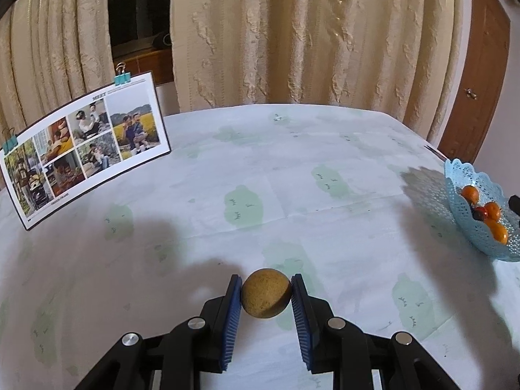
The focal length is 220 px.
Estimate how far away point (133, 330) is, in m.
0.146
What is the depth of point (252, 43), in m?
0.430
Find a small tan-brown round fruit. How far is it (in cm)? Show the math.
Pixel: (265, 294)
Opposite edges: (254, 316), (277, 270)
Apparent size = √((277 − 254)² + (316 − 270)²) = 51 px
Real size ≈ 2.7 cm
Distance = focal length × real size ÷ apparent size = 220 × 2.7 ÷ 51 = 11.6 cm
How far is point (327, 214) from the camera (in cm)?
24.7
